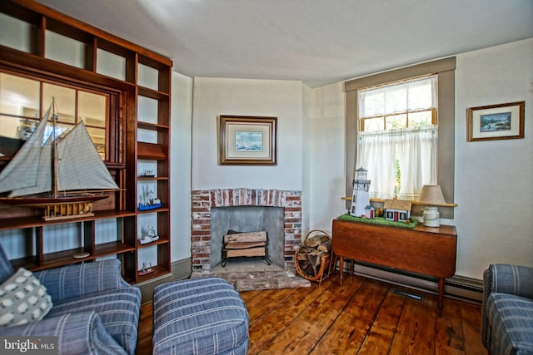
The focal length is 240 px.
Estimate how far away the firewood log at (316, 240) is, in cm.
279.8
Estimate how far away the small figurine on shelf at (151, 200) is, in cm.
239.6
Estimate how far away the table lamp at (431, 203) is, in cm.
222.1
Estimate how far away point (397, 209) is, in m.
2.41
